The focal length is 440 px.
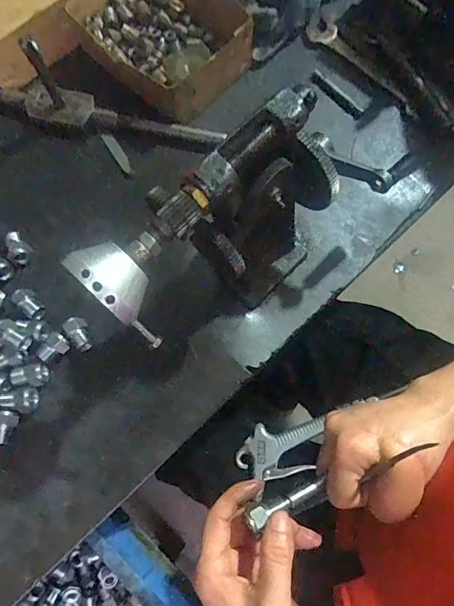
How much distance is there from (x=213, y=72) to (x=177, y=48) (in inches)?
2.01

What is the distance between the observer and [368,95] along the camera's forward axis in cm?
51.9

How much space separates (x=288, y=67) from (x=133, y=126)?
0.190 meters

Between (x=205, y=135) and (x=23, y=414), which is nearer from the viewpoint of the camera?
(x=23, y=414)

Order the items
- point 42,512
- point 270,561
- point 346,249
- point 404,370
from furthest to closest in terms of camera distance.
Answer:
point 404,370 > point 346,249 > point 42,512 > point 270,561

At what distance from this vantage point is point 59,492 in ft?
1.259

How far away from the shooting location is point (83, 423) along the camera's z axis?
0.404 m

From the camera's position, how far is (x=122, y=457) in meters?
0.396

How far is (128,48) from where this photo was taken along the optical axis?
0.530 metres

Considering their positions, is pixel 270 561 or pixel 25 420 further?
pixel 25 420

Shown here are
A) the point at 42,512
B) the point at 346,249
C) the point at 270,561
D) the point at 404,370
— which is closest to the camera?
the point at 270,561

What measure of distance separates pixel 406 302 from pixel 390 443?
89.6 centimetres

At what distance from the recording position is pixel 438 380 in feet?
1.079

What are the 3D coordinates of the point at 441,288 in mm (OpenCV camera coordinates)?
(551, -31, 1107)

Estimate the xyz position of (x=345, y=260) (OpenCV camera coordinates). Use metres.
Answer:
(0.125, -0.042, 0.459)

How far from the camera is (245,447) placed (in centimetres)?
51.5

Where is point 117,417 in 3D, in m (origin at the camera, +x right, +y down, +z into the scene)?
(-0.104, 0.111, 0.408)

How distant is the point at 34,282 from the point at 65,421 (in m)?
0.140

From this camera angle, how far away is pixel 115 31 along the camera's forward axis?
53.0cm

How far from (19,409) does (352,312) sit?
1.309 ft

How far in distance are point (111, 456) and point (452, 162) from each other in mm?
476

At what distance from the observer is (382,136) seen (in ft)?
1.636

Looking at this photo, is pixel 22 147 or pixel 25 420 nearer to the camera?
pixel 25 420
